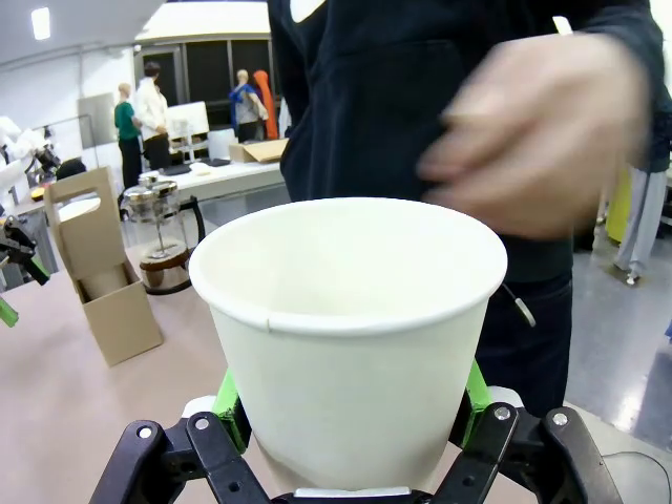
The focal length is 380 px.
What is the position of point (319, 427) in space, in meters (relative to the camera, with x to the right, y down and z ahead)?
(-0.004, 0.038, 0.081)

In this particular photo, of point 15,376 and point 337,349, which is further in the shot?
point 15,376

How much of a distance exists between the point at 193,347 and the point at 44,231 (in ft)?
7.887

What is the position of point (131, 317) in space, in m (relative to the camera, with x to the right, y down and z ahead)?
(-0.245, 0.068, 0.411)

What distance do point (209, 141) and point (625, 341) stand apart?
4.604 meters

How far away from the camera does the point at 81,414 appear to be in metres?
0.325

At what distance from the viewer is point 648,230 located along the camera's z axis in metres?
2.016

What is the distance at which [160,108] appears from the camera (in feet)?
11.898

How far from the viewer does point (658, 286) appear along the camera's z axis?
213.0 centimetres

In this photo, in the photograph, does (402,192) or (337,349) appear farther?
(402,192)

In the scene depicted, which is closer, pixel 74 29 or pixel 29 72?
pixel 74 29

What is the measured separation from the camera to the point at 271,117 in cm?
551.6

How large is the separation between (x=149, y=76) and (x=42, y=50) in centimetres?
225.3

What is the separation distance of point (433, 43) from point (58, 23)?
4961 millimetres

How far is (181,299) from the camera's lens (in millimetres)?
555

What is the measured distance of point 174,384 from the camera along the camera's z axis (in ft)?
1.237

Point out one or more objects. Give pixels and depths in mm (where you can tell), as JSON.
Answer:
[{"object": "drink", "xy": [163, 268], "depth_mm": 560}, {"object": "paper cup", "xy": [352, 315]}]

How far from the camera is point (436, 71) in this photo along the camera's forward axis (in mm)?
274
